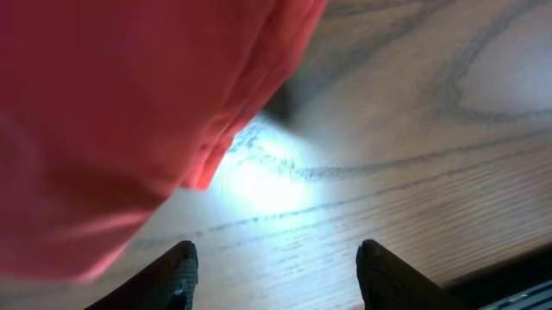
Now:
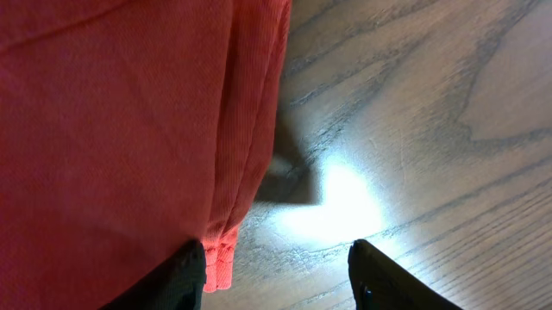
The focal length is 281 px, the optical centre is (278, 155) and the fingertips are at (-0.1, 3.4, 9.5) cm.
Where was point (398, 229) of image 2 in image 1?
[377, 168]
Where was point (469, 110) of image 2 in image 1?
[465, 77]
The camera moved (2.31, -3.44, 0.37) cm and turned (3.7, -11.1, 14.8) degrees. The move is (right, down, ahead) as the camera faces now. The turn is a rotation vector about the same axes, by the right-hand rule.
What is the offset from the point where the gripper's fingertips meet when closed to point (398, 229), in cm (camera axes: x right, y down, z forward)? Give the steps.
In image 1: (377, 168)
Lens distortion: small
Without the rotation = (377, 168) rotated by (-3.7, 11.1, -14.8) degrees = (446, 152)
Parallax in y = 152 − 229 = -77 px
Pixels from centre = 152 − 155 = -3 px
Depth = (focal length × move down − pixels from centre × move ahead) / parallax = (281 × (-3.44) − (-3) × 0.37) / (-77) = (-966.64 − (-1.11)) / (-77) = -965.53 / (-77) = 12.5 cm
Right of the camera = (x − centre x) × depth / focal length = (398 − 278) × 12.5 / 281 = 5.3 cm
Down from the camera = (y − centre y) × depth / focal length = (229 − 155) × 12.5 / 281 = 3.3 cm
Offset = (right, down, depth) − fingertips = (5.3, 3.3, 12.5) − (-0.1, 3.4, 9.5) = (5.4, -0.1, 3.0) cm
If I closed now, would that point be between the fingertips? no
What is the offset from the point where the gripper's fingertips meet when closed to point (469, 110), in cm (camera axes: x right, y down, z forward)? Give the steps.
In image 1: (465, 77)
Lens distortion: small
Without the rotation = (465, 77) rotated by (-3.7, 11.1, -14.8) degrees = (520, 27)
Parallax in y = 27 − 110 = -83 px
Pixels from centre = 27 − 155 = -128 px
Depth = (focal length × move down − pixels from centre × move ahead) / parallax = (281 × (-3.44) − (-128) × 0.37) / (-83) = (-966.64 − (-47.36)) / (-83) = -919.28 / (-83) = 11.1 cm
Right of the camera ≈ 7.7 cm
Down from the camera ≈ -1.8 cm
Offset = (right, down, depth) − fingertips = (7.7, -1.8, 11.1) − (-0.1, 3.4, 9.5) = (7.8, -5.2, 1.6) cm
If I closed now, would that point be between the fingertips? no
